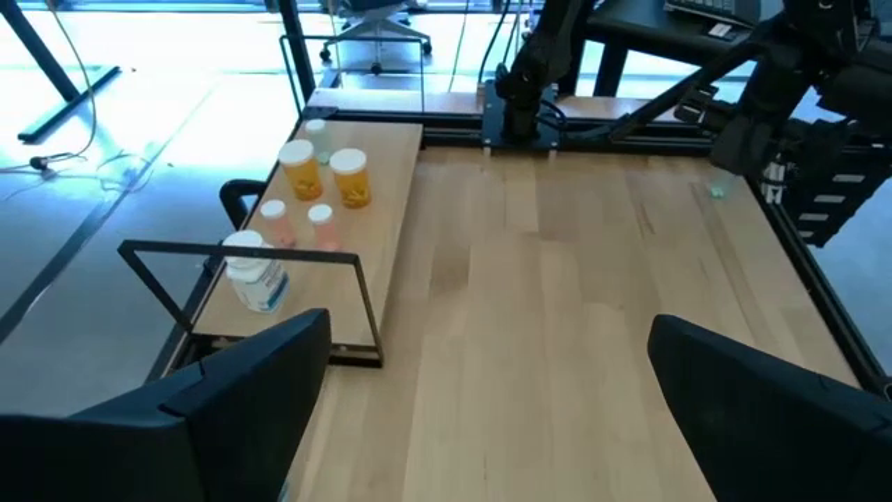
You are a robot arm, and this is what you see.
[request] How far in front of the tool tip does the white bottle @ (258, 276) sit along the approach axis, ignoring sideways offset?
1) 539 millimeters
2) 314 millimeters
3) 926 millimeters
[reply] 2) 314 millimeters
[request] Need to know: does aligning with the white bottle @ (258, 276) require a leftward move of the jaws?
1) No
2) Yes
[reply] 2) Yes
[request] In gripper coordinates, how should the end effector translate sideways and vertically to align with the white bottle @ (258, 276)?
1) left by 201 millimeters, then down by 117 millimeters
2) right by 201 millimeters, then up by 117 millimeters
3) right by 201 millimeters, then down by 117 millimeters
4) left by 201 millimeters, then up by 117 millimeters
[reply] 1) left by 201 millimeters, then down by 117 millimeters
